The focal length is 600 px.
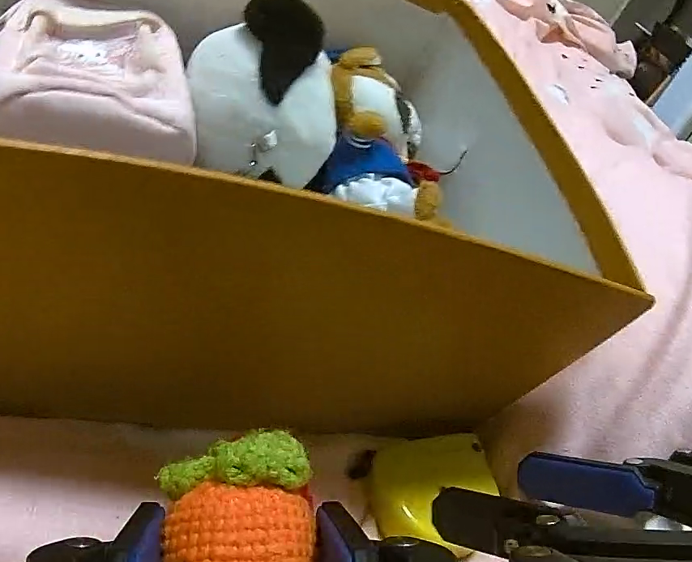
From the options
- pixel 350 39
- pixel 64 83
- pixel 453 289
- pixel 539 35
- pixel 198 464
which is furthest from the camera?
pixel 539 35

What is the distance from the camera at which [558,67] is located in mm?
919

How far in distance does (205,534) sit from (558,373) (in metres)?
0.179

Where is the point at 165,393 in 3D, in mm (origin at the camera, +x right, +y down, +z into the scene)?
(-57, 35, 185)

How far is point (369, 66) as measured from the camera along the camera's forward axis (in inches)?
12.25

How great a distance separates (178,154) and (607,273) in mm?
174

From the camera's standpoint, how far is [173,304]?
0.149 m

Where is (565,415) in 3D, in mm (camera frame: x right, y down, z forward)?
(95, 53, 241)

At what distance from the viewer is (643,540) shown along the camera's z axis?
13.4 centimetres

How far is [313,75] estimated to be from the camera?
0.251m

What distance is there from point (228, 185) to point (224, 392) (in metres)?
0.091

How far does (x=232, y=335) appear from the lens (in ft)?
0.544

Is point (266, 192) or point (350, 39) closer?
point (266, 192)

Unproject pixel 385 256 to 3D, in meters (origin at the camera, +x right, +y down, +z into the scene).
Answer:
(0.010, -0.006, 0.151)

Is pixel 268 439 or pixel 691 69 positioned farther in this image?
pixel 691 69

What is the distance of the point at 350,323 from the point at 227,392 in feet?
0.164

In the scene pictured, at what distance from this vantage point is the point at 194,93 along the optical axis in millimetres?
245

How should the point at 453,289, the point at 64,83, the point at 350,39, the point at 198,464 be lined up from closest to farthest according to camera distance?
the point at 198,464 → the point at 453,289 → the point at 64,83 → the point at 350,39

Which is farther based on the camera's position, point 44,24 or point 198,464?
point 44,24

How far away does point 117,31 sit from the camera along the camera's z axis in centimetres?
24.1

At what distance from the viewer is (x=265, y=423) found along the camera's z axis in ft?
0.717

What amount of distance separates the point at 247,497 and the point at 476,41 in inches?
10.79

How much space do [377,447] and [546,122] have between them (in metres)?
0.165
